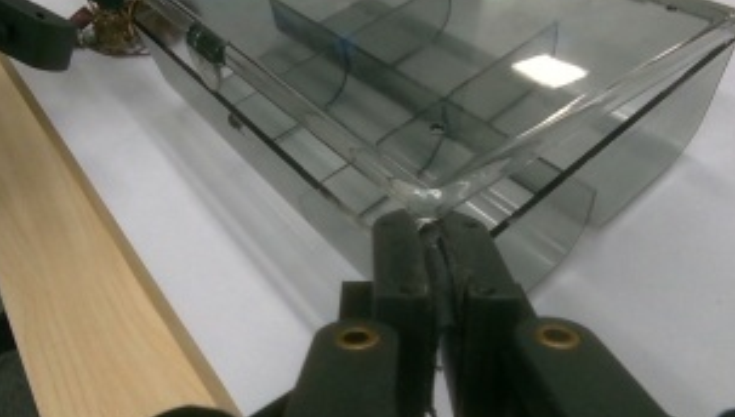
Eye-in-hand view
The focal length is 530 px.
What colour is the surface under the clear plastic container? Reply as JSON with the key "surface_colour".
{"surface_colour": "white"}
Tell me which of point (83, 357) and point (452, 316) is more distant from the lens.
point (83, 357)
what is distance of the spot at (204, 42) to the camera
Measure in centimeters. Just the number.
18.3
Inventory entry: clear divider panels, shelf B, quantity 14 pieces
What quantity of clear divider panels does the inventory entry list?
14 pieces
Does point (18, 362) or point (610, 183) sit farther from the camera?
point (18, 362)
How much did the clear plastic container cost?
The photo can't show what the container cost, so I can't tell.
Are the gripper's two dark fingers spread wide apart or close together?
The two dark fingers are close together.
